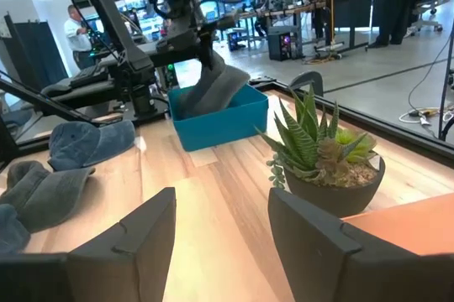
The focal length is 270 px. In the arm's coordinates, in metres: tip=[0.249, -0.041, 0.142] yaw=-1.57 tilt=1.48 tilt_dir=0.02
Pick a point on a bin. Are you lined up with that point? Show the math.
Bin: pixel (222, 122)
Spot straight below the gripper: below the picture
Error right in the picture ~ 0.009 m
Error up in the picture ~ 0.390 m
Picture right, in the arm's axes = (cos(yaw), sin(yaw)) = (cos(-1.57), sin(-1.57)) = (0.001, -1.000)
Picture up, in the arm's axes = (-sin(yaw), cos(yaw)) = (1.000, 0.001)
Move = error right * picture right + error up * picture up = 0.009 * (0.001, -1.000) + 0.390 * (1.000, 0.001) = (0.390, -0.009) m
New position = tip + move = (0.249, -0.041) + (0.390, -0.009) = (0.639, -0.050) m
Distance to move = sqrt(0.390**2 + (-0.009)**2) = 0.390 m
Lined up (within 0.02 m)? 0.390 >= 0.02, so no
